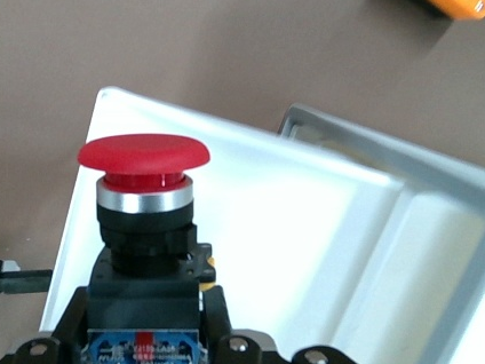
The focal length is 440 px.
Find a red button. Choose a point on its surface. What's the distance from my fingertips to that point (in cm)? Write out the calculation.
Where the fingertips would meet: at (148, 308), depth ≈ 16.4 cm
Red button: at (141, 163), depth ≈ 13.3 cm
Ahead = object depth − fingertip depth = 13.3 − 16.4 = -3.1 cm
Right of the fingertips ≈ 0.0 cm
Down from the fingertips ≈ -5.5 cm
Straight-line distance = √(ahead² + right² + down²) = √((-3.1)² + 0.0² + (-5.5)²) = 6.3 cm
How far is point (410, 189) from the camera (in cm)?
22.0
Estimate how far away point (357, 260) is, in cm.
25.2
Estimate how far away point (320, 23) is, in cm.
40.8
